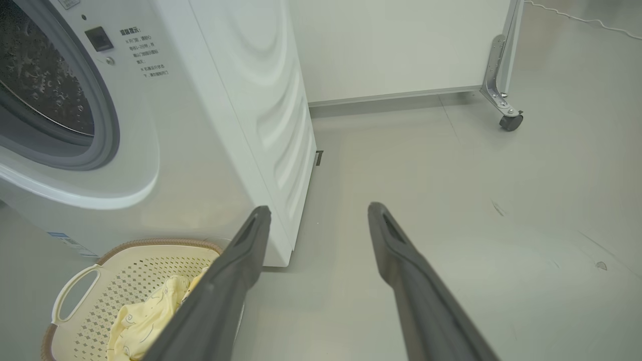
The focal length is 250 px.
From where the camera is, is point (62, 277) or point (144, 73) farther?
point (62, 277)

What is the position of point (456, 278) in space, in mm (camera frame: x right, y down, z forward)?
(264, 191, 475)

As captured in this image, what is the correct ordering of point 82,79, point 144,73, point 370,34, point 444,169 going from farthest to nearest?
point 370,34, point 444,169, point 82,79, point 144,73

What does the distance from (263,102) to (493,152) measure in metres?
0.68

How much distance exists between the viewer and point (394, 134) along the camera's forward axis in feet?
2.82

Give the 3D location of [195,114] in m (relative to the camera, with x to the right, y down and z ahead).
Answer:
(-0.143, -0.075, 0.277)

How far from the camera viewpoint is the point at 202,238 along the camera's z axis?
46.5 centimetres

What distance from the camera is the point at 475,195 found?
0.62 meters

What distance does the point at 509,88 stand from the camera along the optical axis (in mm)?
965

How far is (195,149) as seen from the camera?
0.31m

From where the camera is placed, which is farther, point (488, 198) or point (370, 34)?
point (370, 34)

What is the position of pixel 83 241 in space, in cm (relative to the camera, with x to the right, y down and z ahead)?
(-56.0, 14.6, 55.4)

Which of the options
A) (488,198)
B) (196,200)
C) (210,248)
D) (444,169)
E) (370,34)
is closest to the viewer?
(196,200)

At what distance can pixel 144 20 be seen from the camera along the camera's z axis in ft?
0.70

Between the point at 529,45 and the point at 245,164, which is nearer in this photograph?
the point at 245,164

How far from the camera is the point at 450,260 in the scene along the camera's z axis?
19.79 inches

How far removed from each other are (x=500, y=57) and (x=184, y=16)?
97.5 cm

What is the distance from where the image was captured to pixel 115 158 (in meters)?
0.38

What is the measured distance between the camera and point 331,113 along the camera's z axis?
3.392 feet

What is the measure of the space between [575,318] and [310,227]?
520 millimetres

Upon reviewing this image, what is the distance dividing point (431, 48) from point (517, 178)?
1.595 ft

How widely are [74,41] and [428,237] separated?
2.147 feet

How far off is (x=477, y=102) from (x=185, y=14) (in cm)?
101.0
